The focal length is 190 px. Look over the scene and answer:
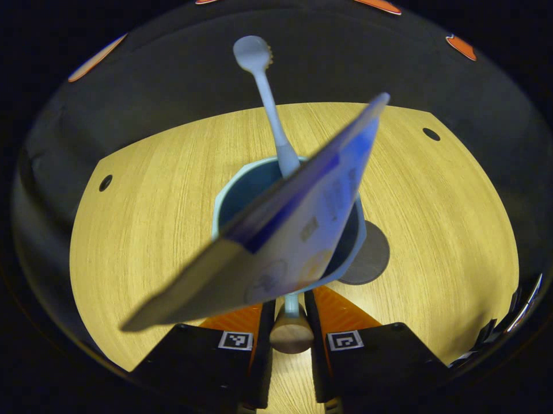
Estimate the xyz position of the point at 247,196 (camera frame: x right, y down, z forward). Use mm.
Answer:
(-22, -9, 138)

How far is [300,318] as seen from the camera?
0.080 metres

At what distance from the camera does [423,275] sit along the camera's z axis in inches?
8.94

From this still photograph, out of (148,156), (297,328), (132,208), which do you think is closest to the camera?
(297,328)

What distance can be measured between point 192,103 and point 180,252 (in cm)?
40.5

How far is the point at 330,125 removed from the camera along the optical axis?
424 millimetres

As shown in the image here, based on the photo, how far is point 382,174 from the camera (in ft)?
1.110

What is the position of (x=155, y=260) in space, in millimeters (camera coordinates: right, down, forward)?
(-240, 117, 290)

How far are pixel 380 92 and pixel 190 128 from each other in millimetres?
563

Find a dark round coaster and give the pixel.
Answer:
(372, 259)

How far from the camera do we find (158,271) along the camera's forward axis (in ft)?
0.916

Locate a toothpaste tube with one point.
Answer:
(289, 230)

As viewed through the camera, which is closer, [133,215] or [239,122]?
[133,215]

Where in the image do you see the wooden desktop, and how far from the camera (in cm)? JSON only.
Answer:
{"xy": [150, 230], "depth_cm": 32.2}

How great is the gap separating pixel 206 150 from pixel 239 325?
1.441 ft

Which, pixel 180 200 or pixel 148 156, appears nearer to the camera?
pixel 180 200

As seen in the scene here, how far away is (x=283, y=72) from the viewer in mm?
321

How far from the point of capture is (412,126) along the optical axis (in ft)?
1.385

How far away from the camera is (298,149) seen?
1.268ft

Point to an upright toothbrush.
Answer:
(266, 98)

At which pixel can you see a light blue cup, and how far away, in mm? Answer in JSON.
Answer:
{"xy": [234, 198], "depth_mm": 130}

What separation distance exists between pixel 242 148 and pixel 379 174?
1.035 feet
